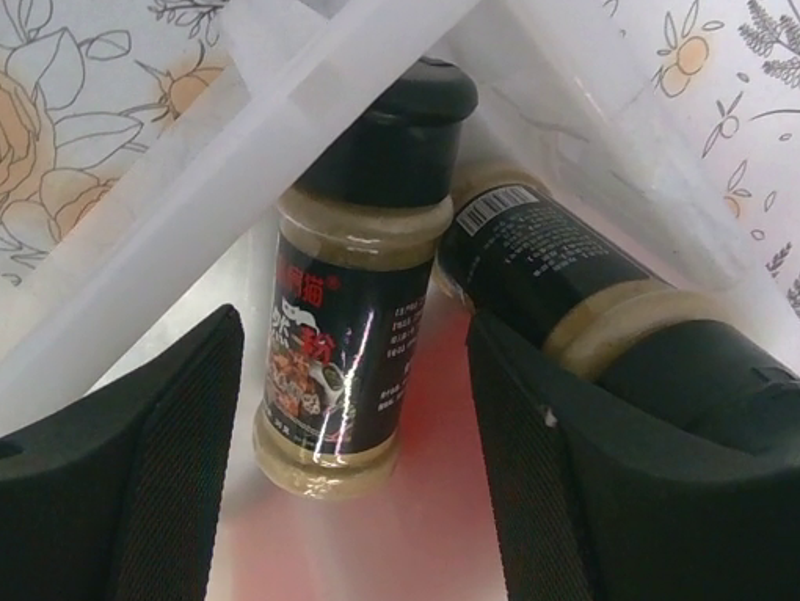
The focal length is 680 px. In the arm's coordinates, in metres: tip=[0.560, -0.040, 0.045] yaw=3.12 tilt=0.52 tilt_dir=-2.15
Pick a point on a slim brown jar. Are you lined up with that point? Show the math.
Slim brown jar: at (366, 206)
Spot straight below the gripper: (357, 321)
Offset right in the image ≈ -0.001 m
Offset up in the image ≈ 0.031 m
Image right, in the arm's axes = (cos(yaw), sin(yaw)) = (cos(3.12), sin(3.12)) = (-1.000, 0.022)
Image up, in the arm's axes = (-sin(yaw), cos(yaw)) = (-0.022, -1.000)
Move = offset right × image right + offset up × image up = -0.001 × (-1.000, 0.022) + 0.031 × (-0.022, -1.000) = (0.000, -0.031) m
Target = tip + move = (0.560, -0.040) + (0.000, -0.031) = (0.560, -0.071) m
Length of the move = √(0.000² + (-0.031)²) = 0.031 m
Lined up (within 0.02 m)? 0.031 ≥ 0.02, so no
